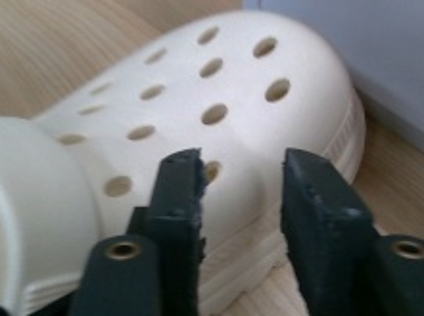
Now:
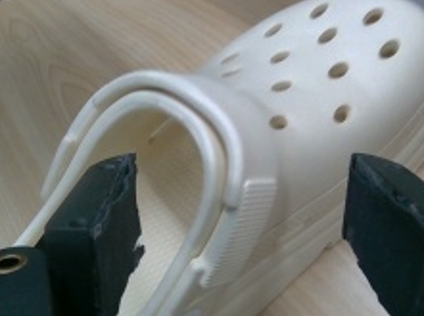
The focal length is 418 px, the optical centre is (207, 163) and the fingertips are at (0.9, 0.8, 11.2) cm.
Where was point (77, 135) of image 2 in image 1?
out of view
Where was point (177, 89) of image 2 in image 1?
out of view
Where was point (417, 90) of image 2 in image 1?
[307, 142]
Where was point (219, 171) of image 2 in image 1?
out of view
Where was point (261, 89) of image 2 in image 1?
[115, 136]
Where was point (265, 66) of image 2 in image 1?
[132, 103]
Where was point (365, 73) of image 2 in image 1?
[245, 120]
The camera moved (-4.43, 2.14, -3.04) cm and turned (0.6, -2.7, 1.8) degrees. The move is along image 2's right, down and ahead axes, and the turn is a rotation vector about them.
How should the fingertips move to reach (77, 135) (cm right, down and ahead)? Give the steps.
Same point in image 1: out of view, so can't triangulate
Depth ≈ 16.9 cm
Right of the camera = (x - centre x) · depth / focal length = (77 - 207) · 16.9 / 418 = -5.3 cm
Down from the camera = (y - centre y) · depth / focal length = (135 - 163) · 16.9 / 418 = -1.1 cm
Offset = (right, down, depth) - fingertips = (-5.3, -1.1, 16.9) - (0.9, 0.8, 11.2) = (-6.2, -1.9, 5.7) cm
Would the fingertips close on that exact spot? no
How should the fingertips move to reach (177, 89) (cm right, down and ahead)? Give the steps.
Same point in image 1: out of view, so can't triangulate
Depth ≈ 13.2 cm
Right of the camera = (x - centre x) · depth / focal length = (177 - 207) · 13.2 / 418 = -0.9 cm
Down from the camera = (y - centre y) · depth / focal length = (89 - 163) · 13.2 / 418 = -2.3 cm
Offset = (right, down, depth) - fingertips = (-0.9, -2.3, 13.2) - (0.9, 0.8, 11.2) = (-1.8, -3.1, 2.0) cm
Would the fingertips close on that exact spot? no
